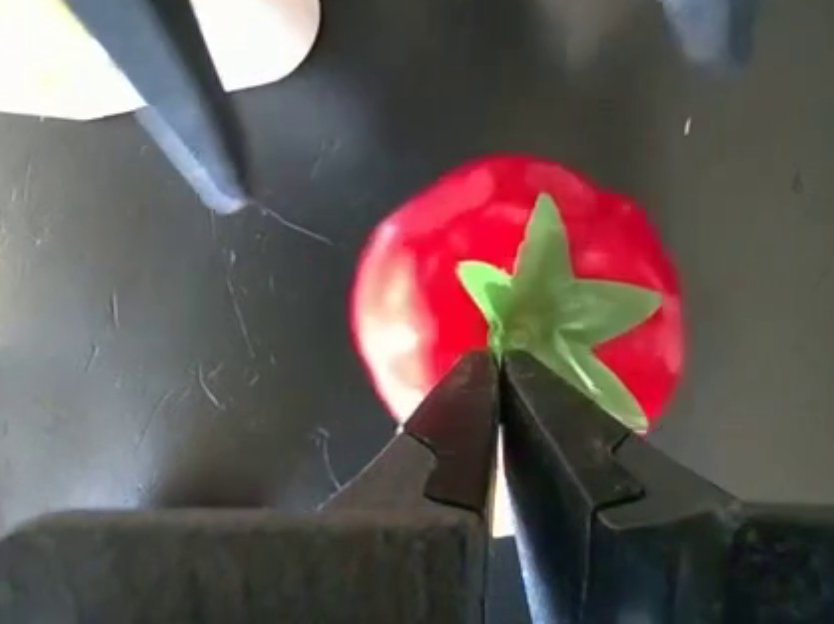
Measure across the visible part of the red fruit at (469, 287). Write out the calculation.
Real size: about 6.3 cm
Edges: (356, 282), (679, 298)
Size in the image = sqrt((679 - 356)^2 + (298 - 282)^2) = 323 px
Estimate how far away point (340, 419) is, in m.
0.247
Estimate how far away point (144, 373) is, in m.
0.261
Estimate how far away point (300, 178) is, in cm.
24.6
